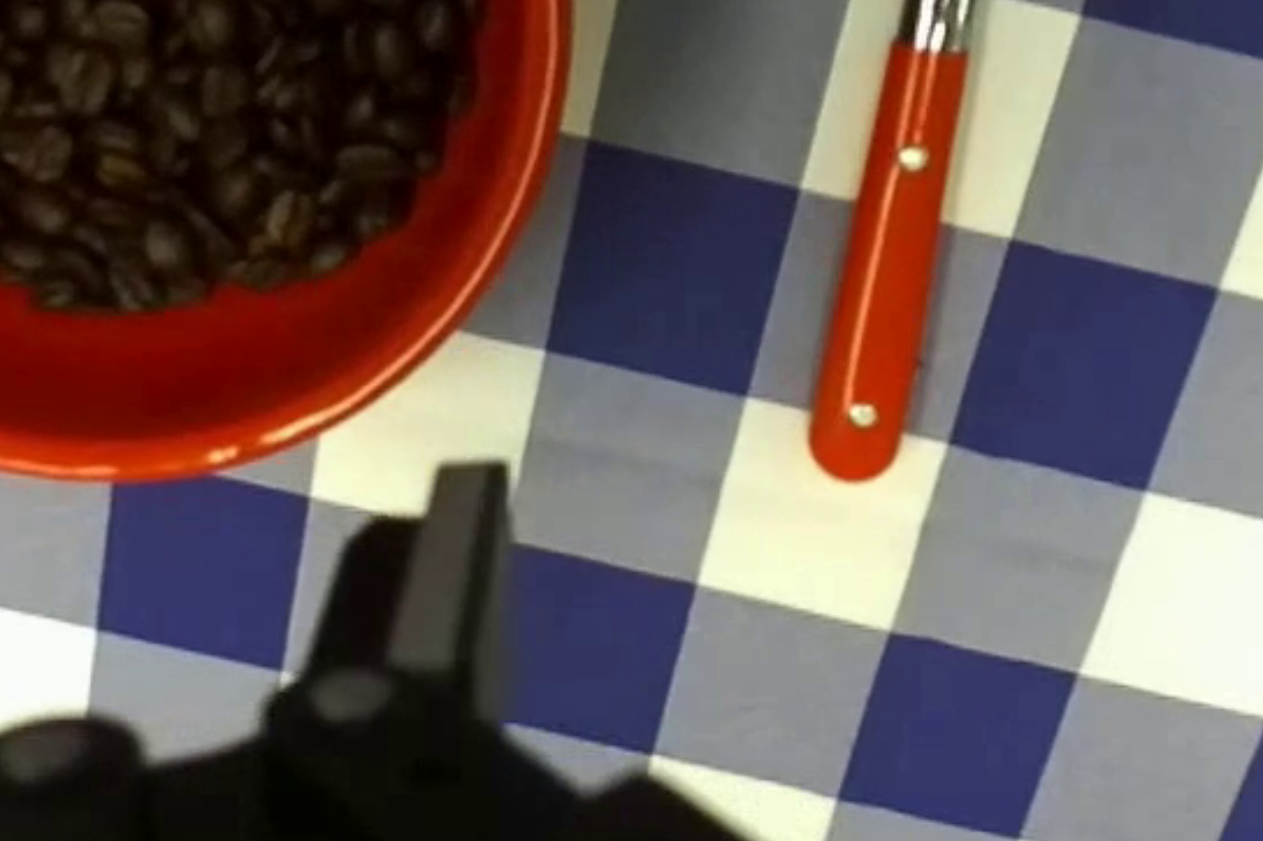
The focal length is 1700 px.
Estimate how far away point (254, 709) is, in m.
0.369
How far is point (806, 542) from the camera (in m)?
0.345
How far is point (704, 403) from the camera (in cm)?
33.4
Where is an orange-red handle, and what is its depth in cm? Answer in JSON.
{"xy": [899, 198], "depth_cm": 30.8}
